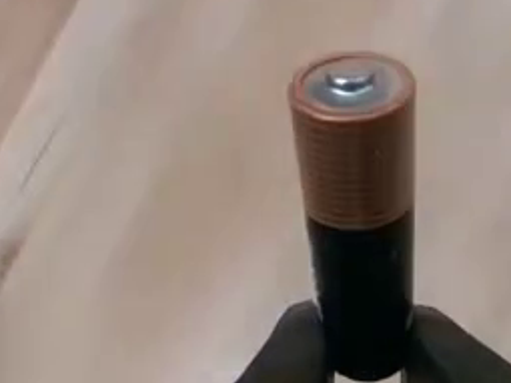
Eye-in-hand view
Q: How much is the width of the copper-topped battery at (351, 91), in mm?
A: Approximately 14 millimetres
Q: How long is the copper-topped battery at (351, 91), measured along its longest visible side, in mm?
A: Approximately 21 millimetres
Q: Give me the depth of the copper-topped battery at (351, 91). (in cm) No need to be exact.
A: Approximately 7 centimetres
